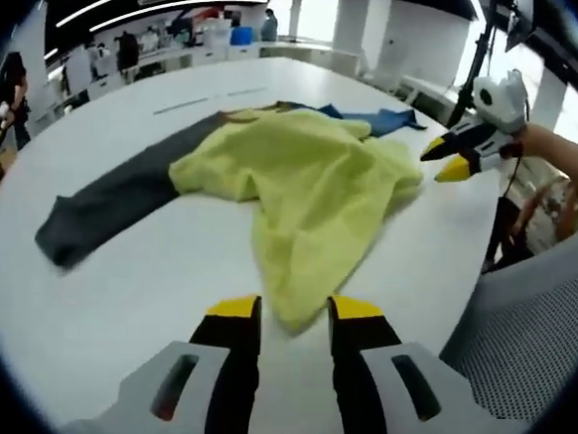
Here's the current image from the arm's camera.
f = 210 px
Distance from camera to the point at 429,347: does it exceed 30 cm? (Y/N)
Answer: N
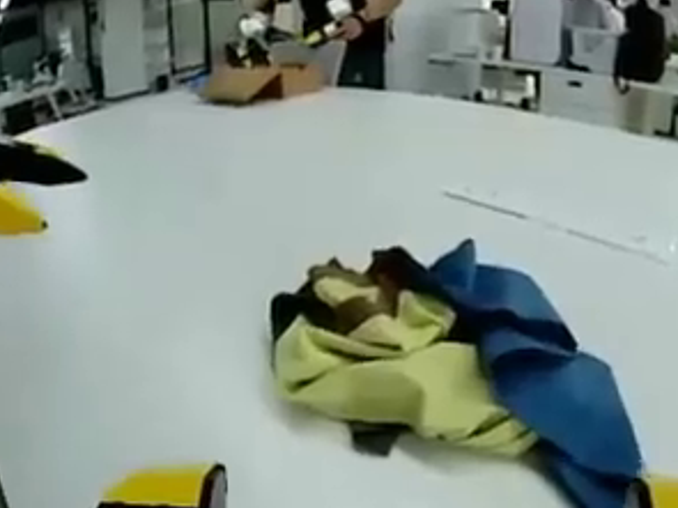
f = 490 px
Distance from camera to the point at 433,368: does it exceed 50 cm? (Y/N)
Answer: N
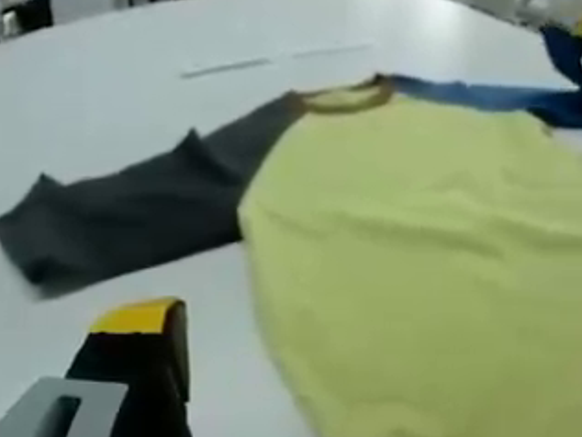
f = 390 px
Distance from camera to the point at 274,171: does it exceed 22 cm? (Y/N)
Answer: Y
